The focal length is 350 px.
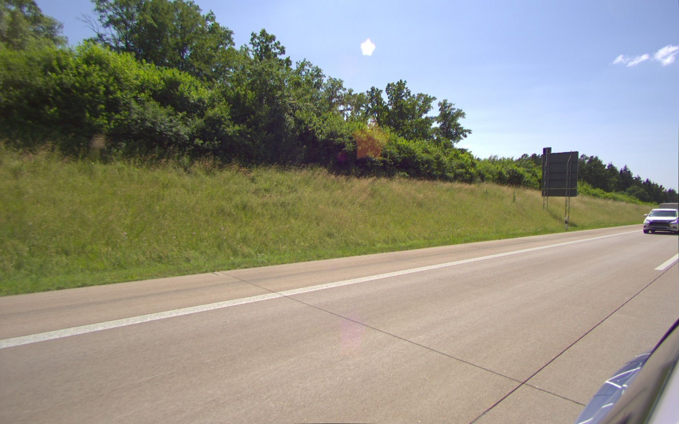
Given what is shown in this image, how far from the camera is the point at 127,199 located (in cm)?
1239

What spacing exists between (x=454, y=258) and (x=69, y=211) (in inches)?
453

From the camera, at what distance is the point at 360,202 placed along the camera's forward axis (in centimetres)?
1943

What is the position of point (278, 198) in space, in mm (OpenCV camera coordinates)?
(-2612, -415, 16368)

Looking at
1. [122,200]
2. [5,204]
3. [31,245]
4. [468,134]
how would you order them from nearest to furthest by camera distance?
1. [31,245]
2. [5,204]
3. [122,200]
4. [468,134]

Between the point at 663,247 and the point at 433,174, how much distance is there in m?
19.0

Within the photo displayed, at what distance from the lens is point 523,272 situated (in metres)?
8.32

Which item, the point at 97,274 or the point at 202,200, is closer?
the point at 97,274

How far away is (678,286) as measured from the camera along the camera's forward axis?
6808mm

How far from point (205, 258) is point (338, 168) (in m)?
14.2

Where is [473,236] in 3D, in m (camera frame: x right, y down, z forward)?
(7.26, 1.43, 18.35)

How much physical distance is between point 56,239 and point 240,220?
5.67 metres

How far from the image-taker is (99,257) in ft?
30.7

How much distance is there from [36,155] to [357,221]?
12.8m

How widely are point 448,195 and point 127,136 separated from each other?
70.9 feet

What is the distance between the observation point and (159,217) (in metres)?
11.7

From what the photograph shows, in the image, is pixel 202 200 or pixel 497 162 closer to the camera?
pixel 202 200

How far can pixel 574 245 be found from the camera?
46.8 feet

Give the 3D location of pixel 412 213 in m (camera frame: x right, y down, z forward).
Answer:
(4.65, 0.34, 21.05)

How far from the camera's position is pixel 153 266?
8614 mm

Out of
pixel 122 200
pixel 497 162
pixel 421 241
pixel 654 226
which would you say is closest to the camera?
pixel 122 200

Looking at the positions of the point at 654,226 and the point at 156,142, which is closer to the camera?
the point at 156,142

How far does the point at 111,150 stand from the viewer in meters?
14.8
